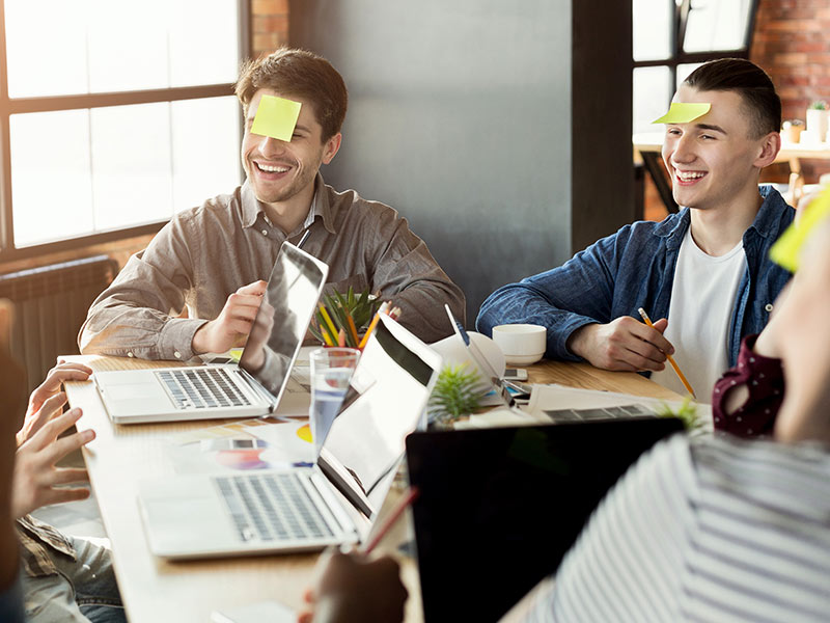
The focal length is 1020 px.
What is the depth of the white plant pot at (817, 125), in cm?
596.5
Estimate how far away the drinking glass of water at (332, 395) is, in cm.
156.0
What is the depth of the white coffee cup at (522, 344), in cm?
208.8
